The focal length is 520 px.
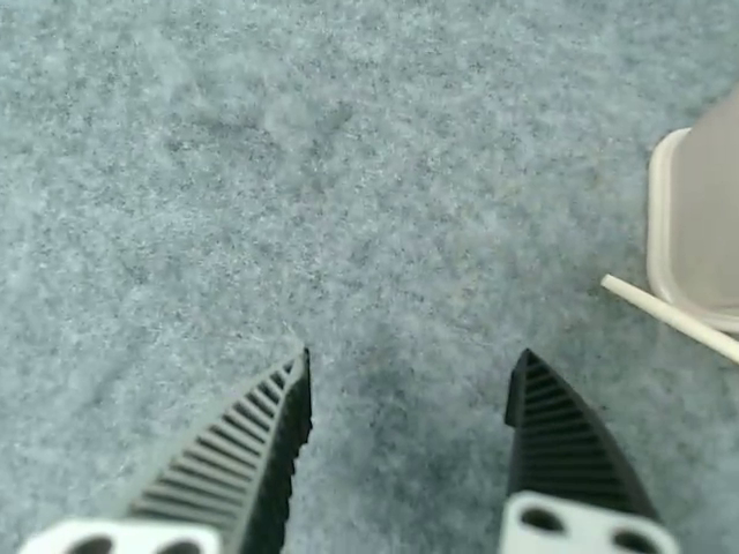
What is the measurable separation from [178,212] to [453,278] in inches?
3.22

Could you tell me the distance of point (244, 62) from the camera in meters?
0.165

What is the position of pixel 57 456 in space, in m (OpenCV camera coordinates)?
(-0.077, 0.048, 0.135)

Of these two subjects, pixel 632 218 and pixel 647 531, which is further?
pixel 632 218

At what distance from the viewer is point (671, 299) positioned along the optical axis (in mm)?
151

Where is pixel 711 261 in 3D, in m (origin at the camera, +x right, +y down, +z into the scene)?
(0.096, -0.003, 0.143)

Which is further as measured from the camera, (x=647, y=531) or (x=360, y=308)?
(x=360, y=308)

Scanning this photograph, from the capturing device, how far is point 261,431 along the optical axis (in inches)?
3.75

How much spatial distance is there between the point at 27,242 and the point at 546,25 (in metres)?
0.174

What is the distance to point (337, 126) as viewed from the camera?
16.1cm

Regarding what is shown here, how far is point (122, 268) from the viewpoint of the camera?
0.147m

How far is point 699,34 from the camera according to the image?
7.00 inches

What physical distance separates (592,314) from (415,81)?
89 mm

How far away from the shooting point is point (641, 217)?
158 millimetres

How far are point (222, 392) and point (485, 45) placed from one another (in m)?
0.135

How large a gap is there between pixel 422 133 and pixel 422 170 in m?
0.012

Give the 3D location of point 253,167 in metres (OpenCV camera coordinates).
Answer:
(-0.031, -0.031, 0.157)

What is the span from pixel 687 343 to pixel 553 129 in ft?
0.242

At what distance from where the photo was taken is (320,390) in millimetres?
143

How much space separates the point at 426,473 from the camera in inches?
5.48

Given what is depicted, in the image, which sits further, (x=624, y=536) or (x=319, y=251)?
(x=319, y=251)
